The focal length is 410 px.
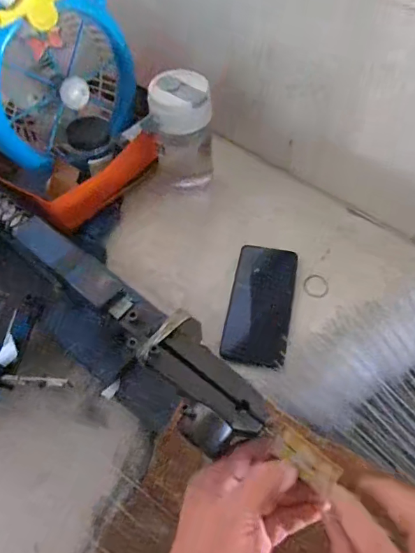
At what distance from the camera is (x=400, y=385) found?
0.393 meters

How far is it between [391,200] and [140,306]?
37.8 centimetres

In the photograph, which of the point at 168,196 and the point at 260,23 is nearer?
the point at 260,23

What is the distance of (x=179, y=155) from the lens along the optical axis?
0.613 meters

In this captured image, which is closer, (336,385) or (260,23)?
(336,385)

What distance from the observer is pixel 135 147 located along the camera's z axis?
1.894 ft

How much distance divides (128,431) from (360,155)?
44.3 cm

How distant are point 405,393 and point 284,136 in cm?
38.1

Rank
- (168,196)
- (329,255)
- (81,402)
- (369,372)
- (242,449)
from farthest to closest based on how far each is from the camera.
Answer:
(168,196), (329,255), (81,402), (369,372), (242,449)

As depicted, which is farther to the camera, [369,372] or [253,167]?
[253,167]

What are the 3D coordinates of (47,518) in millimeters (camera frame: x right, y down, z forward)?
(-162, 244, 416)

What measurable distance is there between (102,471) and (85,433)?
0.149 ft

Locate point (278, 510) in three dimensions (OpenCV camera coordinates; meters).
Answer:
(0.052, 0.172, 0.302)

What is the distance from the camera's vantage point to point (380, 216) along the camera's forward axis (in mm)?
564

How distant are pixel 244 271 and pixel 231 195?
0.449 feet

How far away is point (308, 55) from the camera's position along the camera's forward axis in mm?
509

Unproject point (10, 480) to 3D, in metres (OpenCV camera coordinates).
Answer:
(-0.207, 0.215, 0.435)

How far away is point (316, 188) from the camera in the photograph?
600 millimetres

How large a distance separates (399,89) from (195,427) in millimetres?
422

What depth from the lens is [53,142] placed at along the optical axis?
1.909ft

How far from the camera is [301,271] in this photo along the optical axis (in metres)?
0.546

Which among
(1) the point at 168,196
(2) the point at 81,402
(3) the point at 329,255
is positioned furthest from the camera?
(1) the point at 168,196

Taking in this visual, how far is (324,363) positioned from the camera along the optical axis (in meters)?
0.404
